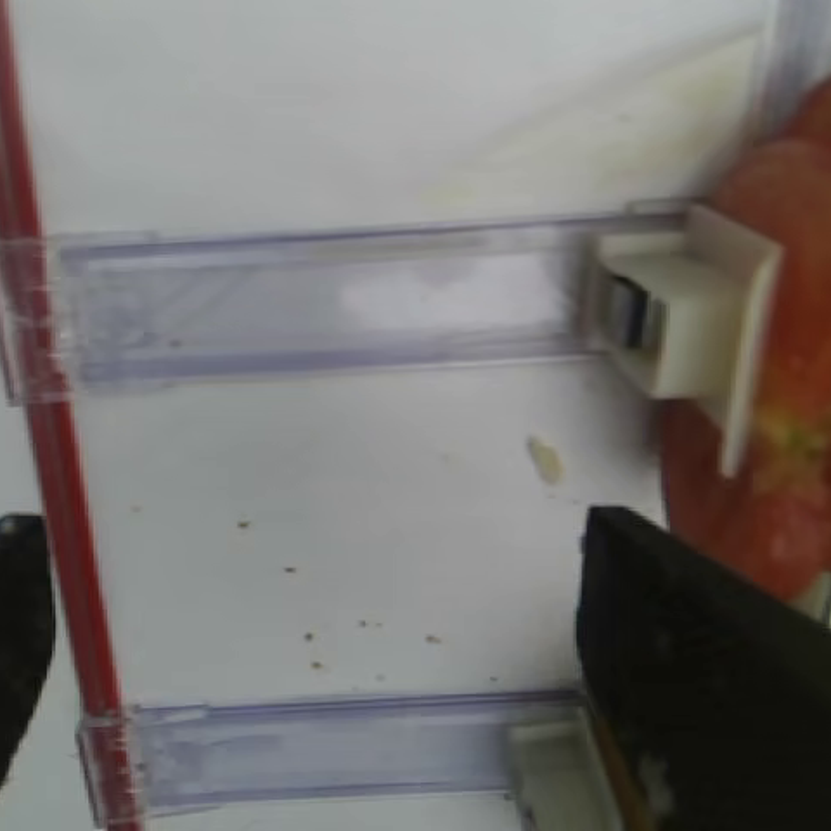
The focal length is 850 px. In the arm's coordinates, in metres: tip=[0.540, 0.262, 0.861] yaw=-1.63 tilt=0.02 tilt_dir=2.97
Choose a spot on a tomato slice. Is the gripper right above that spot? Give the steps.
Tomato slice: pixel (785, 520)
Spot straight below the gripper: (313, 349)
Error right in the image ≈ 0.087 m
Error up in the image ≈ -0.013 m
Image right, in the arm's axes = (cos(yaw), sin(yaw)) = (cos(-1.63), sin(-1.63)) = (-0.059, -0.998)
Image up, in the arm's axes = (-sin(yaw), cos(yaw)) = (0.998, -0.059)
Move = error right × image right + error up × image up = 0.087 × (-0.059, -0.998) + (-0.013) × (0.998, -0.059) = (-0.018, -0.086) m
Target = tip + move = (0.540, 0.262) + (-0.018, -0.086) = (0.522, 0.176) m
Length of the move = √((-0.018)² + (-0.086)²) = 0.088 m
Lined up (within 0.02 m)? 0.088 ≥ 0.02, so no
